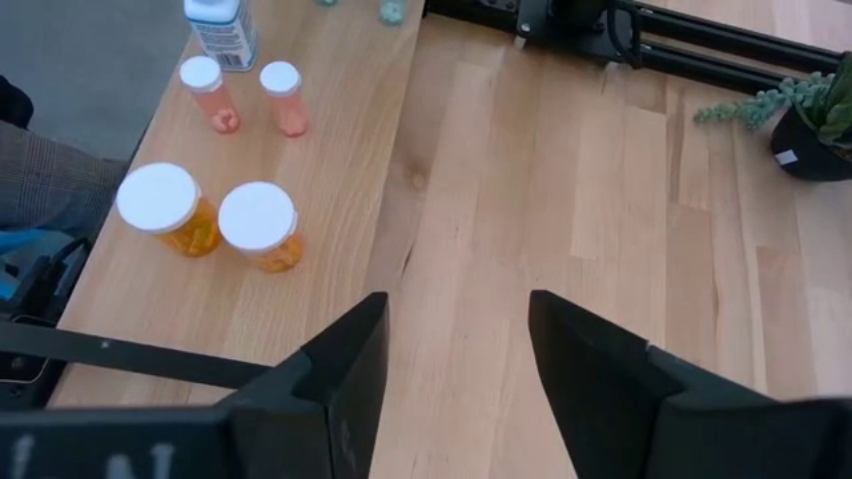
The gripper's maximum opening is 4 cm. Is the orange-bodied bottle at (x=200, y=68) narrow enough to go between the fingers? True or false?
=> true
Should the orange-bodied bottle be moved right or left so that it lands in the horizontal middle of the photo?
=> right
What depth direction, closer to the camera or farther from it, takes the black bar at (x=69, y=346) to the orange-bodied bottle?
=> farther
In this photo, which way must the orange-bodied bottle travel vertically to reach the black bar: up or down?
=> down
